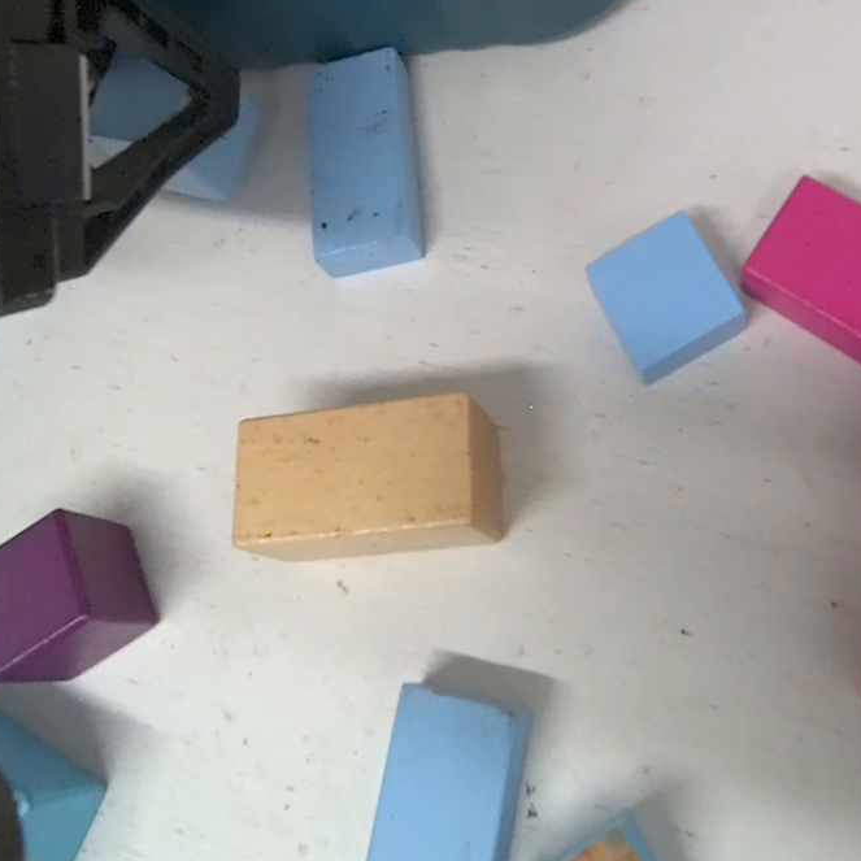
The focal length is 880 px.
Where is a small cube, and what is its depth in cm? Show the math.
Position in the image: (665, 292)
Opposite edges: (632, 237), (700, 354)
Apparent size = √((700 - 632)² + (354 - 237)²) = 135 px
Real size ≈ 3.3 cm
Distance from the camera = focal length × real size / apparent size = 880 × 3.3 / 135 = 21.5 cm
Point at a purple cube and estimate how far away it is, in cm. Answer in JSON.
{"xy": [59, 594], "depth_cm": 21.4}
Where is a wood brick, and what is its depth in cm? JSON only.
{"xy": [364, 478], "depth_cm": 20.6}
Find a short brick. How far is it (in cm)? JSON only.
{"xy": [364, 160], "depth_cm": 25.3}
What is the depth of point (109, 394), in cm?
26.5
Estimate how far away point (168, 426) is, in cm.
25.6
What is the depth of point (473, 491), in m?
0.202
